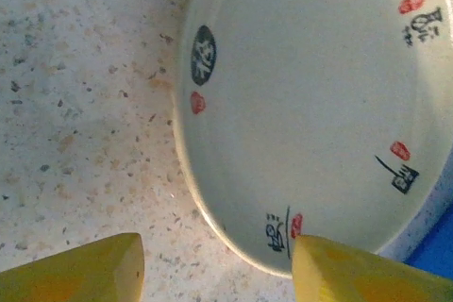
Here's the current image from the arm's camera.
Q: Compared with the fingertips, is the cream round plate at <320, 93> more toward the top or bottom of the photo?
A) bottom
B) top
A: B)
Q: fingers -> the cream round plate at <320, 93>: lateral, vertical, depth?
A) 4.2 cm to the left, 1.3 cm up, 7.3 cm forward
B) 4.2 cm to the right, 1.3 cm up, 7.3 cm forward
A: B)
